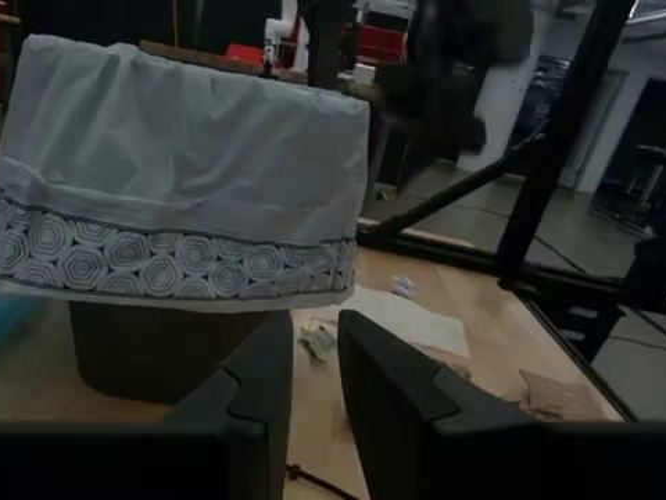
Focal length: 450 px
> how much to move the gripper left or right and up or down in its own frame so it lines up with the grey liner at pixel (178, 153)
Left: 6.2 cm, up: 2.5 cm.
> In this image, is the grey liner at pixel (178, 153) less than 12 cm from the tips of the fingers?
No.
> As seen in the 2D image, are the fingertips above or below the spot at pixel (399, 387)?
Above.
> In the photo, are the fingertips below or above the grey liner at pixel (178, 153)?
Below.
